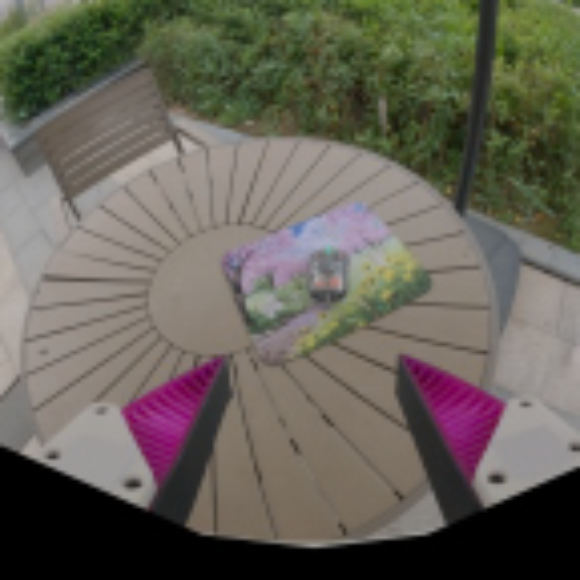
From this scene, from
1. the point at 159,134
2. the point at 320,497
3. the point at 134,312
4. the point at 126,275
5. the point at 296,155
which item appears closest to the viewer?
the point at 320,497

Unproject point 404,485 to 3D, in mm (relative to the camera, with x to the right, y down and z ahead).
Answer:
(125, 233, 346)

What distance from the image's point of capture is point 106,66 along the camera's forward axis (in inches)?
105.17

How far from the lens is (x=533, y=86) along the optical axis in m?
1.146

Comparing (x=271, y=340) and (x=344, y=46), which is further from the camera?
(x=344, y=46)

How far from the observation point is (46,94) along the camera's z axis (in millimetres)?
2347

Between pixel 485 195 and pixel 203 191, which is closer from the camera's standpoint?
pixel 203 191

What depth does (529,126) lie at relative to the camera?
4.085 feet

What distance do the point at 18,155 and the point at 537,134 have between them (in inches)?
149.19

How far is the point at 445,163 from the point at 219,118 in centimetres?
171.2

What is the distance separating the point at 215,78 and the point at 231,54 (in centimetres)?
22.3

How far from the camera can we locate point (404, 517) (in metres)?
0.942

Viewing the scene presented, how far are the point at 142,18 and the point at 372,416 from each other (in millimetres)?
3997

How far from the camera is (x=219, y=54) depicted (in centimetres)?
210.9

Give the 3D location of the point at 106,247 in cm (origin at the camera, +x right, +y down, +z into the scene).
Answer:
(-36.4, -7.0, 62.9)

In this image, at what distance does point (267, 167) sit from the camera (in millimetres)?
711

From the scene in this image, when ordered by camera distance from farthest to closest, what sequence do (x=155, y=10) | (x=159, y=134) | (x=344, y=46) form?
(x=155, y=10) > (x=344, y=46) > (x=159, y=134)

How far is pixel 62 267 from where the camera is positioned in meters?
0.610

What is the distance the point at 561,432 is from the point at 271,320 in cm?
43.7

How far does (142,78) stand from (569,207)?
1990mm

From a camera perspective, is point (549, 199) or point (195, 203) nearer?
point (195, 203)

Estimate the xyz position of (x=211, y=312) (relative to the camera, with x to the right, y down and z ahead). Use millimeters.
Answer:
(-117, 35, 521)

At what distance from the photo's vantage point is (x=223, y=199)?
0.665m
